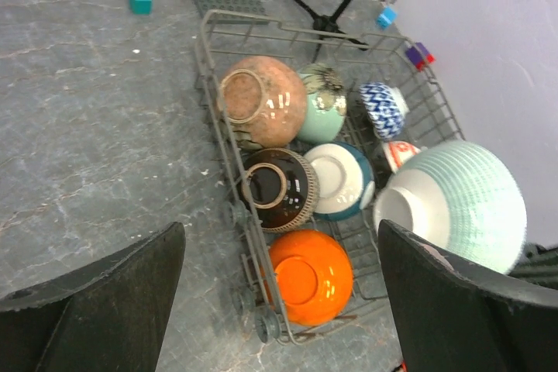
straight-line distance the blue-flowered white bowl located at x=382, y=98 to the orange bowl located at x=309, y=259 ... 31 centimeters
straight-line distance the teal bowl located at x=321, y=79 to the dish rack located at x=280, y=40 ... 22 centimeters
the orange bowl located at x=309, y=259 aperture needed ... 9 centimeters
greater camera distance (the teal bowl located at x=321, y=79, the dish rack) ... the dish rack
